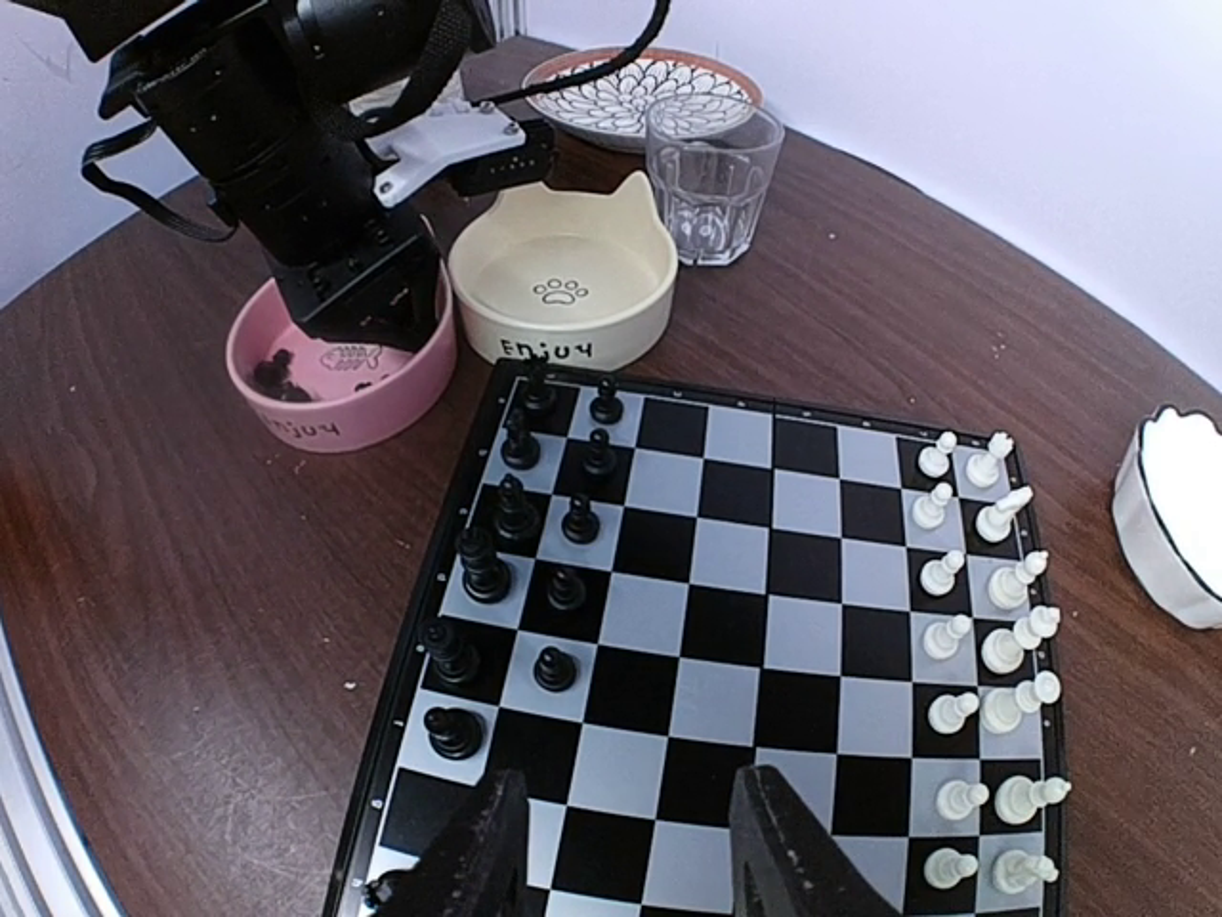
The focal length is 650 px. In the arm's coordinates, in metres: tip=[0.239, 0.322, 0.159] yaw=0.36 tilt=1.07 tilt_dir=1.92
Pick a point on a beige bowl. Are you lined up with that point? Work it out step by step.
Beige bowl: pixel (562, 276)
Going straight down, the gripper lands at: (623, 844)
Error right in the image ≈ -0.033 m
Error up in the image ≈ 0.300 m
Image right, in the arm's axes = (cos(yaw), sin(yaw)) = (cos(0.36), sin(0.36)) = (0.936, 0.352)
Image up, in the arm's axes = (-sin(yaw), cos(yaw)) = (-0.352, 0.936)
Move = error right × image right + error up × image up = -0.033 × (0.936, 0.352) + 0.300 × (-0.352, 0.936) = (-0.136, 0.269) m
New position = tip + move = (0.239, 0.322) + (-0.136, 0.269) = (0.103, 0.591) m
Distance to move = √((-0.136)² + 0.269²) = 0.301 m
Lined up (within 0.02 m)? 0.301 ≥ 0.02, so no
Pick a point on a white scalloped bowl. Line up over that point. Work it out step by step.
White scalloped bowl: pixel (1169, 482)
Going straight down, the gripper lands at: (623, 844)
Error right in the image ≈ 0.334 m
Error up in the image ≈ 0.152 m
Image right, in the arm's axes = (cos(yaw), sin(yaw)) = (cos(0.36), sin(0.36)) = (0.936, 0.352)
Image up, in the arm's axes = (-sin(yaw), cos(yaw)) = (-0.352, 0.936)
Move = error right × image right + error up × image up = 0.334 × (0.936, 0.352) + 0.152 × (-0.352, 0.936) = (0.259, 0.260) m
New position = tip + move = (0.239, 0.322) + (0.259, 0.260) = (0.498, 0.582) m
Distance to move = √(0.259² + 0.260²) = 0.367 m
Lined up already (within 0.02 m)? 0.367 ≥ 0.02, so no
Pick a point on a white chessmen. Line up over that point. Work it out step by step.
White chessmen: pixel (1003, 711)
Going straight down, the gripper lands at: (623, 844)
Error right in the image ≈ 0.152 m
Error up in the image ≈ 0.036 m
Image right, in the arm's axes = (cos(yaw), sin(yaw)) = (cos(0.36), sin(0.36)) = (0.936, 0.352)
Image up, in the arm's axes = (-sin(yaw), cos(yaw)) = (-0.352, 0.936)
Move = error right × image right + error up × image up = 0.152 × (0.936, 0.352) + 0.036 × (-0.352, 0.936) = (0.130, 0.087) m
New position = tip + move = (0.239, 0.322) + (0.130, 0.087) = (0.369, 0.409) m
Distance to move = √(0.130² + 0.087²) = 0.156 m
Lined up already (within 0.02 m)? 0.156 ≥ 0.02, so no
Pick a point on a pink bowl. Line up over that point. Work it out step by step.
Pink bowl: pixel (346, 419)
Going straight down, the gripper lands at: (623, 844)
Error right in the image ≈ -0.132 m
Error up in the image ≈ 0.180 m
Image right, in the arm's axes = (cos(yaw), sin(yaw)) = (cos(0.36), sin(0.36)) = (0.936, 0.352)
Image up, in the arm's axes = (-sin(yaw), cos(yaw)) = (-0.352, 0.936)
Move = error right × image right + error up × image up = -0.132 × (0.936, 0.352) + 0.180 × (-0.352, 0.936) = (-0.187, 0.122) m
New position = tip + move = (0.239, 0.322) + (-0.187, 0.122) = (0.052, 0.444) m
Distance to move = √((-0.187)² + 0.122²) = 0.223 m
Lined up already (within 0.02 m)? 0.223 ≥ 0.02, so no
